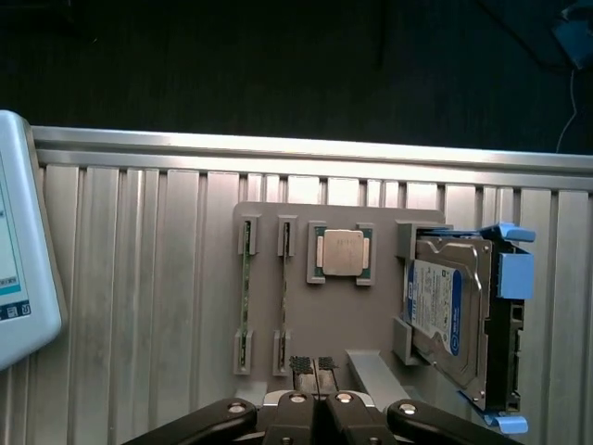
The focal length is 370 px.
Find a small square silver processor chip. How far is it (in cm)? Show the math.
Pixel: (343, 245)
Edge pixels: (343, 230), (343, 275)
Size in the image = 275 - 230 = 45 px
Physical size ≈ 4.3 cm
Distance from the camera = focal length × physical size / size in the image = 370 × 4.3 / 45 = 35.4 cm
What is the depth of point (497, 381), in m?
0.213
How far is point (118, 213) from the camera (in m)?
0.353
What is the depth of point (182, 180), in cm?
35.7
